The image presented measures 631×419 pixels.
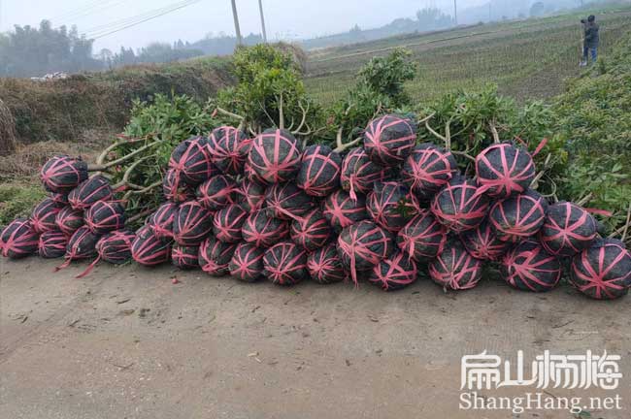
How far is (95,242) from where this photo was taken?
15.4 feet

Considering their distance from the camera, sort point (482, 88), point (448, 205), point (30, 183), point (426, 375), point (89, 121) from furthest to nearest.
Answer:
point (89, 121) > point (30, 183) > point (482, 88) > point (448, 205) > point (426, 375)

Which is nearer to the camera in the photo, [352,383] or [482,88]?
[352,383]

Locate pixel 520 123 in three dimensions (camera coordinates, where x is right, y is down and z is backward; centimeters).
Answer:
(174, -73, -381)

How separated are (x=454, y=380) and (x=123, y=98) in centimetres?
1497

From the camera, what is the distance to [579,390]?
2434mm

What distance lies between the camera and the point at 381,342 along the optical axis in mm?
2973

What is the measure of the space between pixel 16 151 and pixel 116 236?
7109mm

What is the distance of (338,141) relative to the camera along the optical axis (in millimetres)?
3971

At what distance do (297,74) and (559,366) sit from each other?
356 centimetres

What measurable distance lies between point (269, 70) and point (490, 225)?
255 cm

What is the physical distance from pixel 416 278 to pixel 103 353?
2419 mm

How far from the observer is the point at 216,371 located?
114 inches

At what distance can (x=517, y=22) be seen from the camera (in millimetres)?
58031

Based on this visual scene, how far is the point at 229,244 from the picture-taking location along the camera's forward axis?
403 centimetres

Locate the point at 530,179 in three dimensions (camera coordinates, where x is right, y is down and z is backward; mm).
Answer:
(1455, -200, -3045)

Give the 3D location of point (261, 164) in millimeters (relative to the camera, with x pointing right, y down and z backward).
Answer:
(-415, -347, -3465)

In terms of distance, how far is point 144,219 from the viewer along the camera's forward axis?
5.05 meters

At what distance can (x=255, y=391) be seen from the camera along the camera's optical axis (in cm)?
271

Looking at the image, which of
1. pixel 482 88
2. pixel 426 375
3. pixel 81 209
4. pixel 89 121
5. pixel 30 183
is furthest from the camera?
pixel 89 121

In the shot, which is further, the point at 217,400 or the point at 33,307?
the point at 33,307

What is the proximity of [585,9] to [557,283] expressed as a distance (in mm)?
87339

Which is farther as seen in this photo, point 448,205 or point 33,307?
point 33,307
